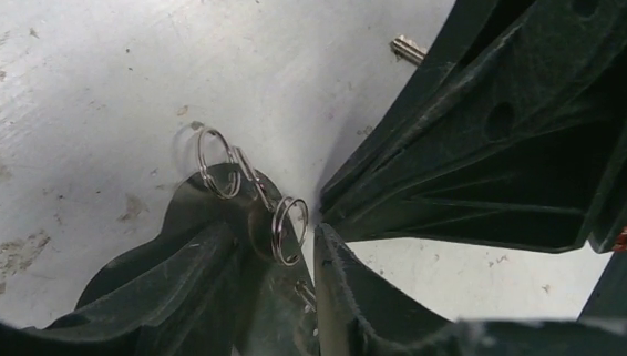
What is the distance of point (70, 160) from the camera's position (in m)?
0.130

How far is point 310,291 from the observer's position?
17.6 centimetres

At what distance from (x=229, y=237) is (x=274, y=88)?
63 millimetres

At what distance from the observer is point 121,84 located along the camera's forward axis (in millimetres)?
138

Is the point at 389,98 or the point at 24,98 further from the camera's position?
the point at 389,98

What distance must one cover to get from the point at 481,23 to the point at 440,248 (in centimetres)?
12.2

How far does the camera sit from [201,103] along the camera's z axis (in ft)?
0.498

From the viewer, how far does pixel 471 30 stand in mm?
121

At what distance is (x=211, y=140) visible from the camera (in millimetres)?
154

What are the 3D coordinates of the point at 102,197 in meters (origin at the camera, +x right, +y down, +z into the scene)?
(-0.061, 0.006, 0.135)

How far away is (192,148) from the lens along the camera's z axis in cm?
15.0

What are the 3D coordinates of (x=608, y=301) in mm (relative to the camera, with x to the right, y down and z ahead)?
(182, 76, 303)

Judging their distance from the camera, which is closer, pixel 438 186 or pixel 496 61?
pixel 496 61

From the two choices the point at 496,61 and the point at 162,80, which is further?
the point at 162,80

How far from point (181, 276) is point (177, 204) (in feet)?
0.183

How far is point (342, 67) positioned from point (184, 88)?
64 millimetres

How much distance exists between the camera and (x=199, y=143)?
0.152 meters

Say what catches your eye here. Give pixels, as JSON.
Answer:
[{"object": "keyring", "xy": [289, 232]}]
